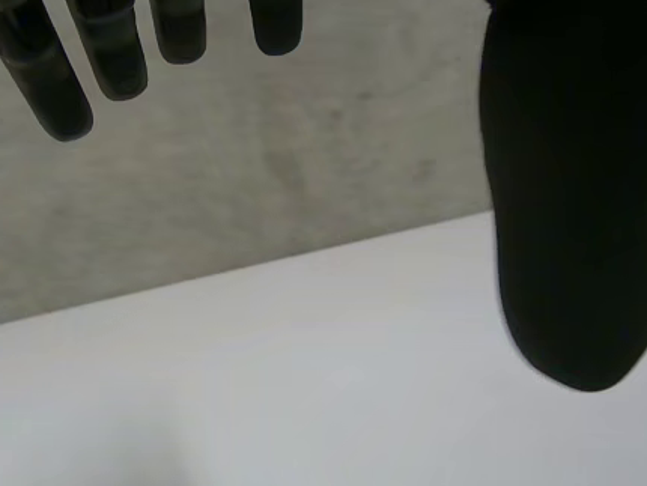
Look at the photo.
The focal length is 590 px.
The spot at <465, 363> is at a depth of 43.1 cm.
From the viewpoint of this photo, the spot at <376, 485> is 31.7 cm away.
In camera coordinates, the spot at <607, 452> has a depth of 33.2 cm.
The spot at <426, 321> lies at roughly 49.9 cm from the camera.
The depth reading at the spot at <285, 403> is 39.8 cm.
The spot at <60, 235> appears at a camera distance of 58.1 cm.
